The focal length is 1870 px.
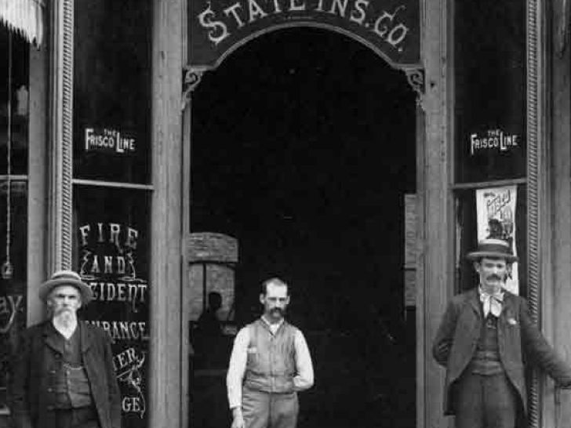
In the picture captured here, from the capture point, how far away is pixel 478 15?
1284 centimetres

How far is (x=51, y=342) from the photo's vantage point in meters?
11.1

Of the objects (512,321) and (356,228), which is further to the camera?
(356,228)

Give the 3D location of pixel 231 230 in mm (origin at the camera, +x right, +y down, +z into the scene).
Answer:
(-531, 167, 18469)

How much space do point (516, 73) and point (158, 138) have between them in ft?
8.00

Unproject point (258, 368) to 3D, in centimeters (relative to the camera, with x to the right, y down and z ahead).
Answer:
(-17, 99, 1202)

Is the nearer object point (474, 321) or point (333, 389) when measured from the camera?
point (474, 321)

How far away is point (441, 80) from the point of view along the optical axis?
42.5ft

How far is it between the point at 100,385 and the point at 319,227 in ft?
24.3

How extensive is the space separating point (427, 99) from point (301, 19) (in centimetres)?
107

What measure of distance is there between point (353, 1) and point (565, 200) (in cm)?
216

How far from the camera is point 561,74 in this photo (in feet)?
40.5

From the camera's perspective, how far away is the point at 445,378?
12187 millimetres

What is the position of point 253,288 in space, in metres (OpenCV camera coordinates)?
(-0.31, 0.73, 18.45)

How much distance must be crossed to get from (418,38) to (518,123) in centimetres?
108

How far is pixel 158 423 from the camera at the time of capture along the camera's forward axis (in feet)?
40.6

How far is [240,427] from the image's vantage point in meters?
11.8

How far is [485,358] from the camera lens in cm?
1159

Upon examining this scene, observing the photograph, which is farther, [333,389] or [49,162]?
[333,389]

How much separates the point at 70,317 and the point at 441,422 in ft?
9.19

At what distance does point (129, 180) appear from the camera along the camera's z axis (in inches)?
489
